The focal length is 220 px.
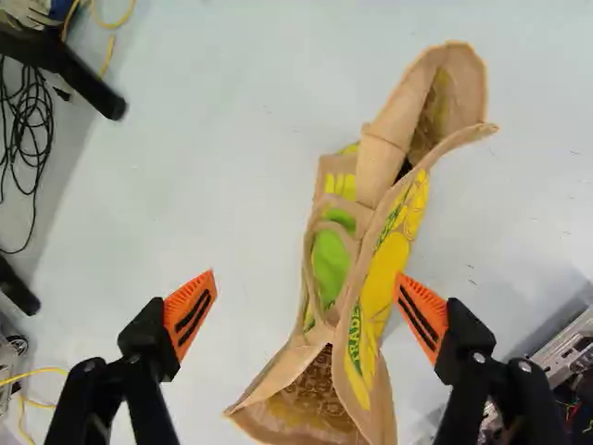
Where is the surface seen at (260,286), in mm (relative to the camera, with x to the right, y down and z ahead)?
(-115, 145, 579)

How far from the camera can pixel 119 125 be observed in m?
0.611

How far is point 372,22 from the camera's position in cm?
43.5

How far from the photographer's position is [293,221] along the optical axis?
53.3 centimetres

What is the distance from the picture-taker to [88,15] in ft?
1.915

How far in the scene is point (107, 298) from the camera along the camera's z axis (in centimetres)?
71.7

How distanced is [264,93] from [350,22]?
0.224 meters

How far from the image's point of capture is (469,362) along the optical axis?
0.102 meters

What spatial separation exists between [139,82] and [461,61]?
735mm

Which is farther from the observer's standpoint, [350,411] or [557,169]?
[557,169]

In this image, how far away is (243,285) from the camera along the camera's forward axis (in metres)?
0.590

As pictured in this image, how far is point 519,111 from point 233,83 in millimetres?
595

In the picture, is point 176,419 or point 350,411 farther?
point 176,419

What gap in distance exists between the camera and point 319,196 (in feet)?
1.614

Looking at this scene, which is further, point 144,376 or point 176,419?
point 176,419

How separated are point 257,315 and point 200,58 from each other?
2.155ft

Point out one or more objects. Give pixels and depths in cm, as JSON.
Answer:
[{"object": "bag", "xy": [378, 278], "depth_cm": 37.3}]

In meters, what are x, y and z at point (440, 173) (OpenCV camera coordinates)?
(0.275, -0.117, 0.447)
